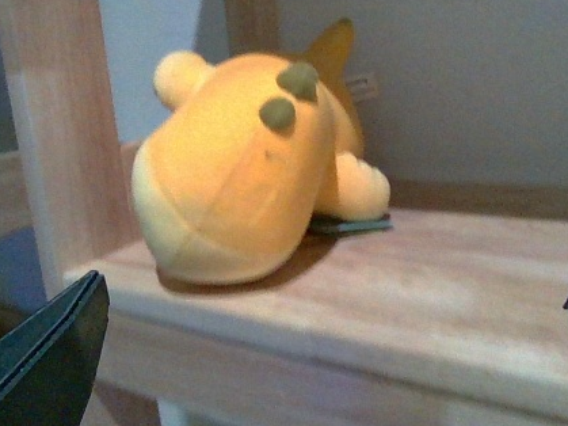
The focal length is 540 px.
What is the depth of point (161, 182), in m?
0.266
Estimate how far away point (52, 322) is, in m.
0.082
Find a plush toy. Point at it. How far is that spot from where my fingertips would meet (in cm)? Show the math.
Where the fingertips would meet: at (334, 294), depth ≈ 10.0 cm
Plush toy: at (256, 152), depth ≈ 26.6 cm
Ahead = object depth − fingertip depth = 26.6 − 10.0 = 16.6 cm
Right of the fingertips ≈ -2.5 cm
Down from the fingertips ≈ -3.2 cm
Distance = √(ahead² + right² + down²) = √(16.6² + (-2.5)² + (-3.2)²) = 17.1 cm
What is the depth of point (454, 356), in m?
0.215
